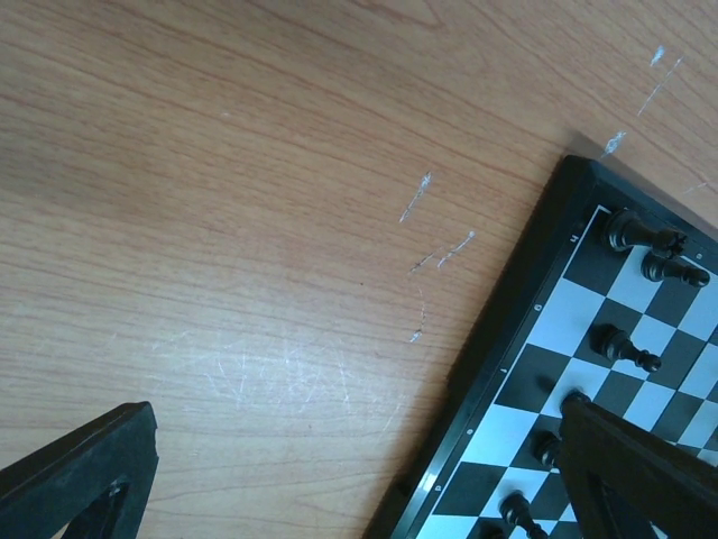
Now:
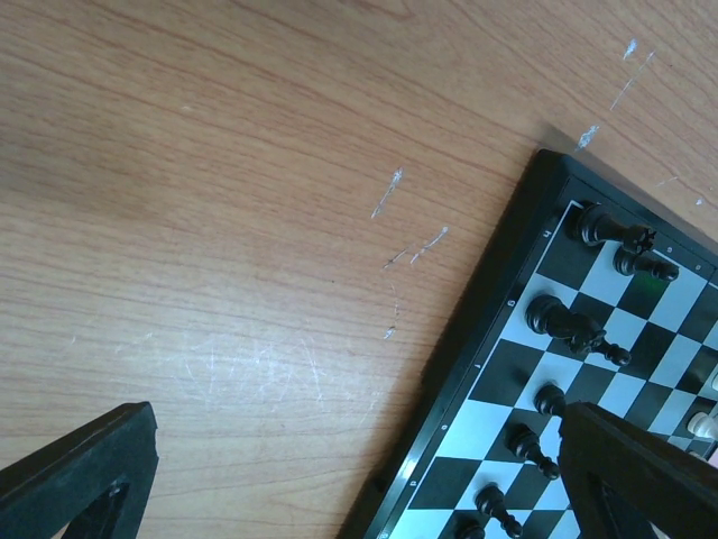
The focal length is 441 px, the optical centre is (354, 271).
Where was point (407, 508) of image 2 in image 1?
[432, 513]
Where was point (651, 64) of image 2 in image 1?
[678, 70]
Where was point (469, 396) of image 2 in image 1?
[495, 401]
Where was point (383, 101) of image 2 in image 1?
[412, 108]
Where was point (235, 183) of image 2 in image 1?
[269, 187]
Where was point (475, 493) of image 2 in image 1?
[500, 501]
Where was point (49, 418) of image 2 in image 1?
[89, 412]
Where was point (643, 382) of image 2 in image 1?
[672, 392]
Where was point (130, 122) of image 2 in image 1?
[173, 128]
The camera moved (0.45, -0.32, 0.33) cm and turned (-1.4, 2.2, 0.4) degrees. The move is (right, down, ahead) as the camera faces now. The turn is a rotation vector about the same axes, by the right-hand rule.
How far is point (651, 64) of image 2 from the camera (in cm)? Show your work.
Match in image 1: (678, 70)
Lens distortion: small
Without the rotation = (678, 70) rotated by (1.4, -2.2, -0.4) degrees = (655, 60)
Disparity in x = 655 − 651 = 4 px, too small to triangulate
Estimated depth ≈ 18.8 cm
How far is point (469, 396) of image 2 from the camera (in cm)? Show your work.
Match in image 1: (495, 401)
Lens distortion: small
Without the rotation = (495, 401) rotated by (1.4, -2.2, -0.4) degrees = (477, 387)
Disparity in y = 387 − 396 = -9 px, too small to triangulate
Estimated depth ≈ 19.5 cm
